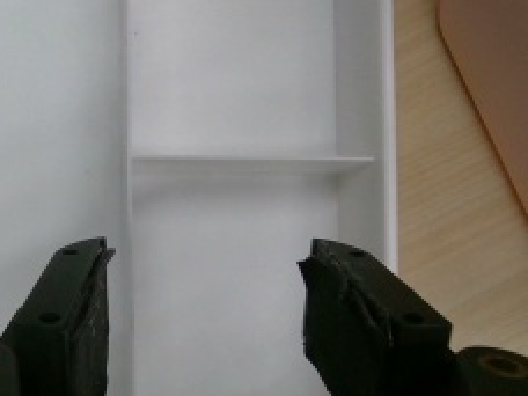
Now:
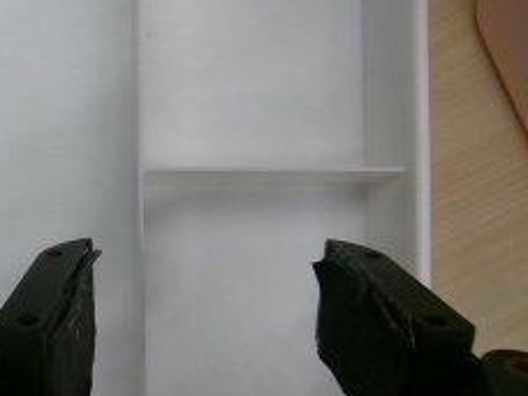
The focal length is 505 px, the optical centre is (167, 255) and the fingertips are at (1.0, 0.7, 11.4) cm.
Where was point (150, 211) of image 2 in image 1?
[138, 200]
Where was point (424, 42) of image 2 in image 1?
[390, 42]
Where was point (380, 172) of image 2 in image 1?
[352, 162]
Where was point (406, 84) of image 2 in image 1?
[374, 80]
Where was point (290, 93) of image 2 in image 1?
[268, 88]
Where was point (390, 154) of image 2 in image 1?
[360, 144]
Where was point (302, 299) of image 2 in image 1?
[279, 284]
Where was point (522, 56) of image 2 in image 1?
[479, 57]
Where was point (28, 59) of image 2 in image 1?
[21, 54]
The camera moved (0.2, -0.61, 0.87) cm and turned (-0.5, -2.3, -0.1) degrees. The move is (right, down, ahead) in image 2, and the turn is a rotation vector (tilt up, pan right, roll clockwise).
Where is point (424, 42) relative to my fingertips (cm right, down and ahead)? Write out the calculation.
Match in image 1: (390, 42)
Lens distortion: small
With the camera's turn undone = (390, 42) rotated by (0.5, 2.3, 0.1) degrees = (416, 33)
Shift in y = 33 - 42 = -9 px, too small to triangulate
Estimated depth ≈ 14.0 cm
Right of the camera = (x - centre x) × depth / focal length = (424 - 167) × 14.0 / 505 = 7.1 cm
Down from the camera = (y - centre y) × depth / focal length = (42 - 255) × 14.0 / 505 = -5.9 cm
From the fingertips = (right, down, depth) - fingertips = (7.1, -5.9, 14.0) - (1.0, 0.7, 11.4) = (6.1, -6.6, 2.6) cm
Between the fingers? no
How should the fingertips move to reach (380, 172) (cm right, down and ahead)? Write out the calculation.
Match in image 1: (352, 162)
Lens distortion: small
With the camera's turn undone = (352, 162) rotated by (0.5, 2.3, 0.1) degrees = (376, 156)
Shift in y = 156 - 172 = -16 px
Pixels from centre = 156 - 255 = -99 px
Depth = (focal length × move down - pixels from centre × move ahead) / shift = (505 × (-0.61) - (-99) × 0.87) / (-16) = (-308.05 - (-86.13)) / (-16) = -221.92 / (-16) = 13.9 cm
Right of the camera = (x - centre x) × depth / focal length = (380 - 167) × 13.9 / 505 = 5.9 cm
Down from the camera = (y - centre y) × depth / focal length = (172 - 255) × 13.9 / 505 = -2.3 cm
From the fingertips = (right, down, depth) - fingertips = (5.9, -2.3, 13.9) - (1.0, 0.7, 11.4) = (4.9, -3.0, 2.5) cm
Between the fingers? no
